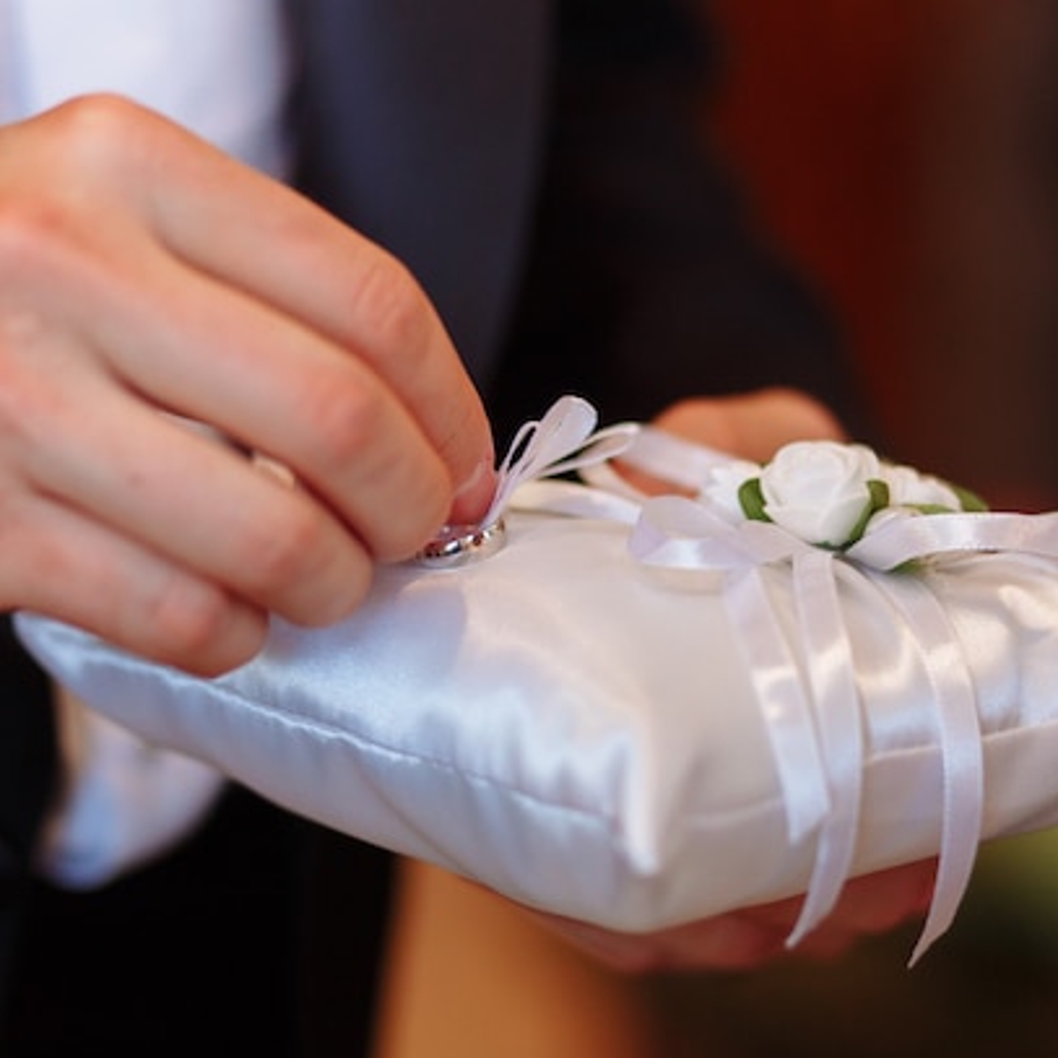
Question: the white fabric rose near (820, 490) how wide
Answer in m.
Answer: 0.02

Question: Give me the depth of the white fabric rose near (820, 490). Answer in m.
Answer: 0.46

